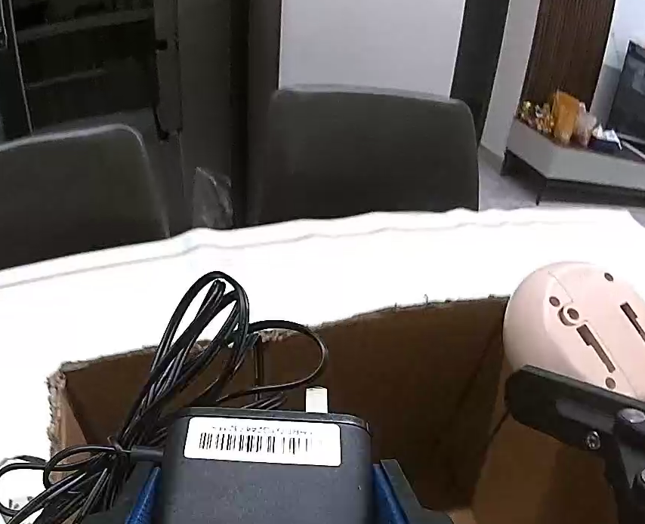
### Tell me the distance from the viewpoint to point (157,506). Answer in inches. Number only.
3.4

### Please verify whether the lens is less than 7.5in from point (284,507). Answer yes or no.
yes

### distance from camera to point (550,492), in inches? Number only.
8.2

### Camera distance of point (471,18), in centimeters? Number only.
278.2

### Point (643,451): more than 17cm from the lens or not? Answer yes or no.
no

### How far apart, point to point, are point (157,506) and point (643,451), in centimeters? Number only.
11.6

